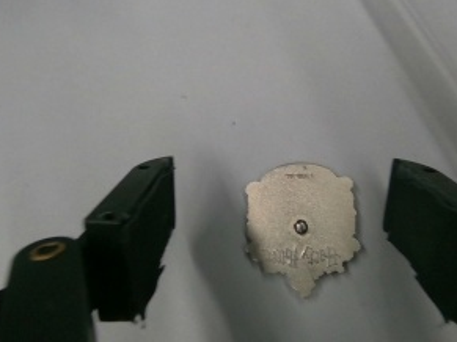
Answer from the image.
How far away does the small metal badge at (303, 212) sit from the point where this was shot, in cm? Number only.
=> 11.0
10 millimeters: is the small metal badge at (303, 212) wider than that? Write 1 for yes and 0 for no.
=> 1
